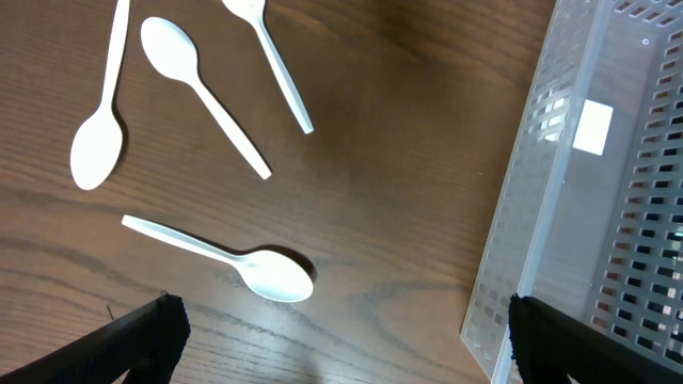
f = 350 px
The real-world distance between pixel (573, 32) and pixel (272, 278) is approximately 12.0 in.
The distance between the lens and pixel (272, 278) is 11.2 in.
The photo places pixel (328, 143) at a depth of 11.5 in.
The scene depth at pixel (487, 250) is 11.7 in.
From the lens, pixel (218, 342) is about 11.3 in away.
